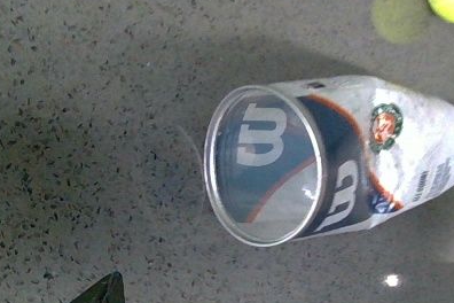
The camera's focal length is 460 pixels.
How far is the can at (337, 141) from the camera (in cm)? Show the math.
Real span ≈ 7.6 cm
Edge pixels: (331, 78), (346, 231)
Span in pixels = √((346 − 331)² + (231 − 78)²) = 154 px
Distance = focal length × real span ÷ span in pixels = 460 × 7.6 ÷ 154 = 22.7 cm
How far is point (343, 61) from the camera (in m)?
0.347
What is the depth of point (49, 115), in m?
0.186
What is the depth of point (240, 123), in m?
0.224
